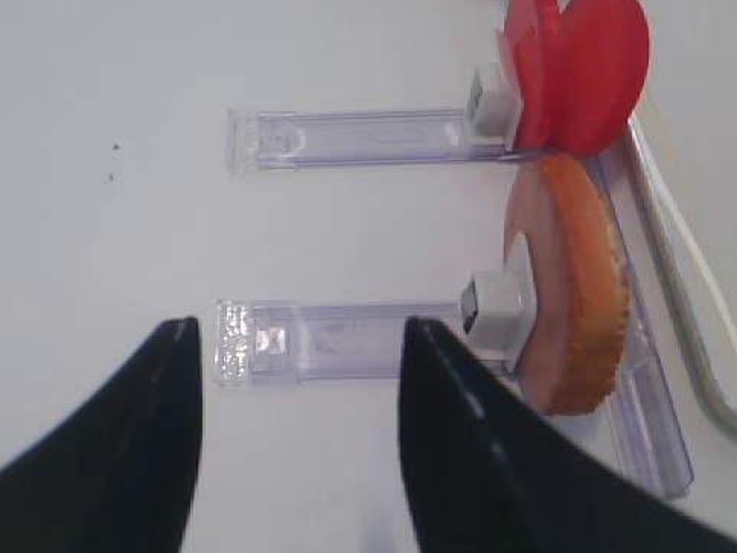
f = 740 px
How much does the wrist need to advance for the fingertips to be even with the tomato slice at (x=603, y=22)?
Roughly 23 cm.

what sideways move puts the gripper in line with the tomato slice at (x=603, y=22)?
It's 14 cm to the right.

